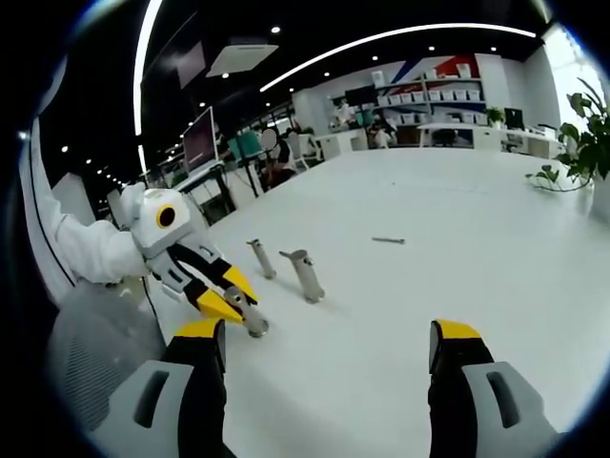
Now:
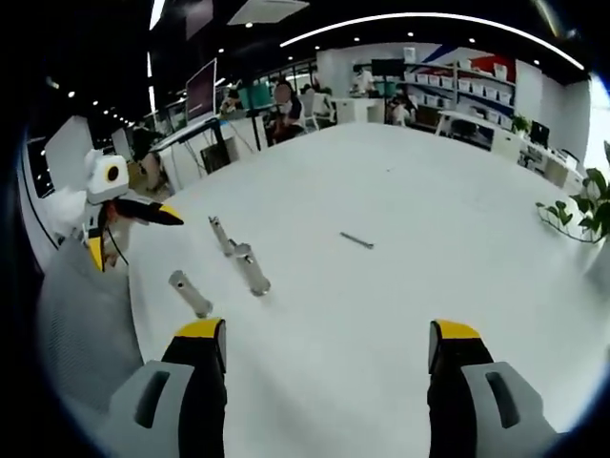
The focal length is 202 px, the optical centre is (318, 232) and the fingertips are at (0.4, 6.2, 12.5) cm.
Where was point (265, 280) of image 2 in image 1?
[319, 287]
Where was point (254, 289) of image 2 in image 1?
[309, 297]
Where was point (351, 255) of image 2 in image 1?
[387, 254]
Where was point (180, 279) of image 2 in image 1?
[237, 292]
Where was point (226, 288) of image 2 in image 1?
[277, 303]
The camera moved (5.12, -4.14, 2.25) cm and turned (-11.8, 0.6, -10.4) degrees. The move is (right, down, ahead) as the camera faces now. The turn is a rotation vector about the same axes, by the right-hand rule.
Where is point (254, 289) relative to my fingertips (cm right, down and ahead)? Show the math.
Match in image 1: (309, 297)
Lens distortion: too large to triangulate
Depth by eye ≈ 21.7 cm
Right of the camera ≈ -7.4 cm
Down from the camera ≈ 6.5 cm
Offset = (right, down, depth) - fingertips = (-7.4, 6.5, 21.7) - (0.4, 6.2, 12.5) = (-7.8, 0.3, 9.2) cm
Between the fingers? no
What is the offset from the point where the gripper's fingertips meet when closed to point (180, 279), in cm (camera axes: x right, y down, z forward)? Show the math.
Match in image 1: (237, 292)
Lens distortion: too large to triangulate
Depth by eye ≈ 16.3 cm
Right of the camera ≈ -13.7 cm
Down from the camera ≈ 4.6 cm
Offset = (right, down, depth) - fingertips = (-13.7, 4.6, 16.3) - (0.4, 6.2, 12.5) = (-14.1, -1.6, 3.8) cm
Between the fingers? no
